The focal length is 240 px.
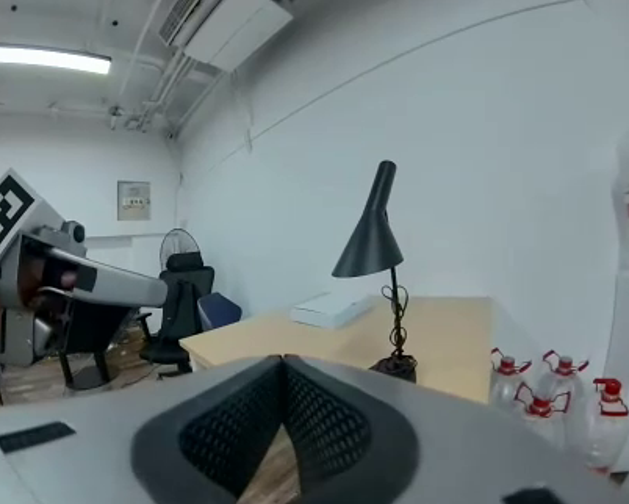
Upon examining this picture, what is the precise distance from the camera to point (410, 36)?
3.420ft

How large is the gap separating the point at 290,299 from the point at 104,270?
1706 millimetres

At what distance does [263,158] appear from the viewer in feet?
6.112

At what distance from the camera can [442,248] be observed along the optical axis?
3.706 feet

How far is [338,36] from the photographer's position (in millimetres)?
1316

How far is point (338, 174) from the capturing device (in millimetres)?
1454

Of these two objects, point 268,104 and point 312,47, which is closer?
point 312,47

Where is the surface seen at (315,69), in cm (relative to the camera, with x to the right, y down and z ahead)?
(3.1, -133.6, 146.6)

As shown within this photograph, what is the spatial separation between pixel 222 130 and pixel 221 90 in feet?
1.798

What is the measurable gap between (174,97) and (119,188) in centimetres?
134.5

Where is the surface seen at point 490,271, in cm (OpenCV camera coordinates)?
(83.3, 9.8, 99.4)

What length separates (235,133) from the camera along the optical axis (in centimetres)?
208.7

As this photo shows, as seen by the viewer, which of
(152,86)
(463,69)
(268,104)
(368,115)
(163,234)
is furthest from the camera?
(163,234)

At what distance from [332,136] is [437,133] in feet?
2.159

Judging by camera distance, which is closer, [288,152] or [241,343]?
[241,343]

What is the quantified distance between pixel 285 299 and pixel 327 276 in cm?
46.4

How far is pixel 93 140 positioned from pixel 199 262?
231.0cm

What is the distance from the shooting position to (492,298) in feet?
3.231

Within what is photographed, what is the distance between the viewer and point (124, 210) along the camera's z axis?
2.406 metres

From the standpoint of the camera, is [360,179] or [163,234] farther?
[163,234]

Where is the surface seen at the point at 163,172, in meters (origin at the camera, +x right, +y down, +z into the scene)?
(-2.103, -1.106, 2.808)

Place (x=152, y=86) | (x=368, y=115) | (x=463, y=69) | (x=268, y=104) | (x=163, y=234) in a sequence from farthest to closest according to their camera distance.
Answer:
(x=163, y=234)
(x=152, y=86)
(x=268, y=104)
(x=368, y=115)
(x=463, y=69)

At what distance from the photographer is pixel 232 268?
2.266m
